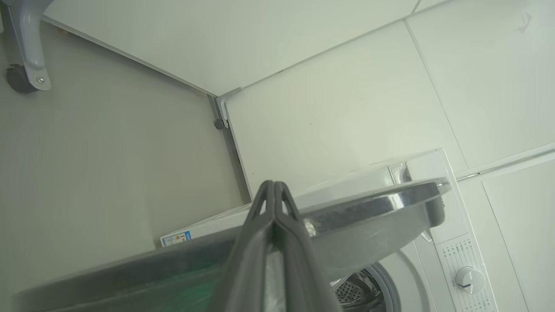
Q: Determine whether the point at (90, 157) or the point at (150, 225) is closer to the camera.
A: The point at (90, 157).
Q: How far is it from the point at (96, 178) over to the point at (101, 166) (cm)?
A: 3.9 centimeters.
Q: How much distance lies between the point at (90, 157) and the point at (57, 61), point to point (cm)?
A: 28.5 centimeters.
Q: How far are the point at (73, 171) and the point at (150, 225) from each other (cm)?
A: 24.5 centimeters.
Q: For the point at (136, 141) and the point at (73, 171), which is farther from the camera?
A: The point at (136, 141).
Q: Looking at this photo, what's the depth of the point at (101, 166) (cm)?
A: 55.4 centimeters.
